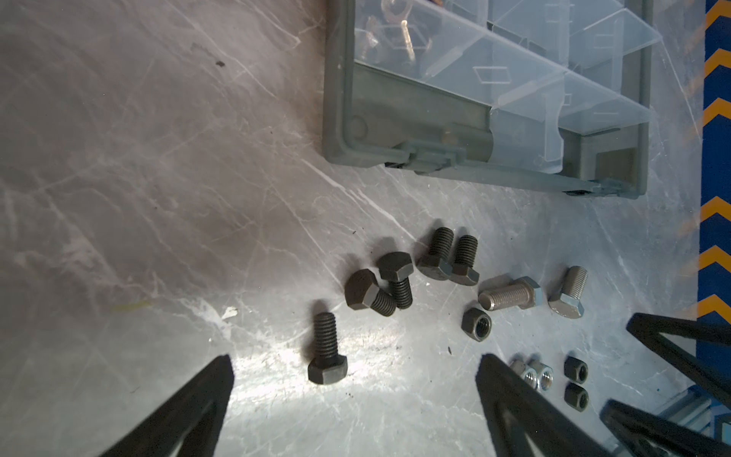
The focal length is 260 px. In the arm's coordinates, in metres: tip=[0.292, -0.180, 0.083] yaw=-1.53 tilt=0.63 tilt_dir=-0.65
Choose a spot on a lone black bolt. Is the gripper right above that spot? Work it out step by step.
Lone black bolt: at (328, 356)
Going straight down, the gripper lands at: (306, 313)
Offset right in the picture ≈ 0.010 m
Offset up in the picture ≈ -0.021 m
Picture right, in the arm's axes = (cos(yaw), sin(yaw)) = (cos(-1.53), sin(-1.53)) = (0.041, -0.999)
Picture up, in the arm's axes = (-sin(yaw), cos(yaw)) = (0.999, 0.041)
Move = offset right × picture right + offset up × picture up = 0.010 × (0.041, -0.999) + (-0.021) × (0.999, 0.041) = (-0.021, -0.011) m
Target = tip + move = (0.292, -0.180) + (-0.021, -0.011) = (0.271, -0.191) m
Distance to move = √((-0.021)² + (-0.011)²) = 0.024 m
Lined up (within 0.02 m)? 0.024 ≥ 0.02, so no
